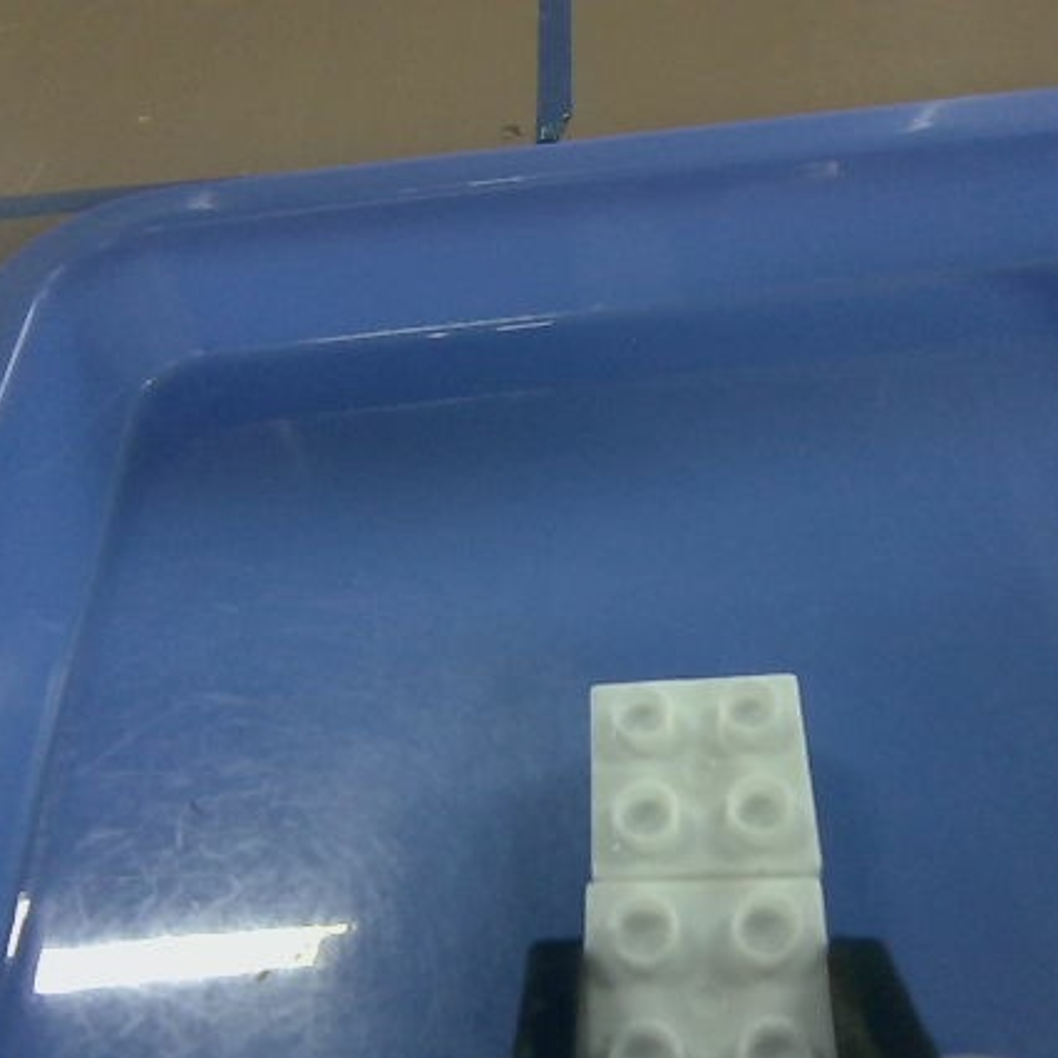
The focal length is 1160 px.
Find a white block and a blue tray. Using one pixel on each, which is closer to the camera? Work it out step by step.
White block: pixel (701, 763), depth ≈ 16.7 cm
Blue tray: pixel (989, 415), depth ≈ 23.3 cm
Compare the depths: 16.7 < 23.3
Closer to the camera: white block
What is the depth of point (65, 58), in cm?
35.8
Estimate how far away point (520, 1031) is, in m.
0.132
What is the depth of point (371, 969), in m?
0.174
